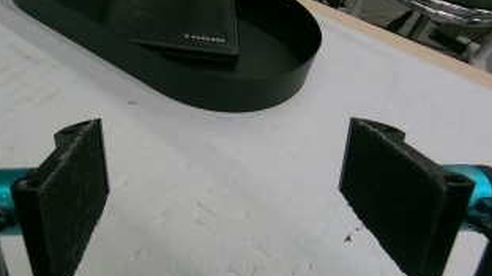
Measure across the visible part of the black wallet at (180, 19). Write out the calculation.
True size ~ 11.1 cm
Opposite edges: (102, 9), (236, 27)
Apparent size = sqrt((236 - 102)**2 + (27 - 9)**2) = 135 px
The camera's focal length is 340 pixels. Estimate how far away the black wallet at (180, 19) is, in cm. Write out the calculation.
Depth = focal length * true size / apparent size = 340 * 11.1 / 135 = 28.0 cm
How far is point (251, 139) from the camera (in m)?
0.227
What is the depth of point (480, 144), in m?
0.253
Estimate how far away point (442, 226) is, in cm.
7.5
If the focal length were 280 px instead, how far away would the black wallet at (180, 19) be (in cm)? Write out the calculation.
Depth = focal length * true size / apparent size = 280 * 11.1 / 135 = 23.0 cm
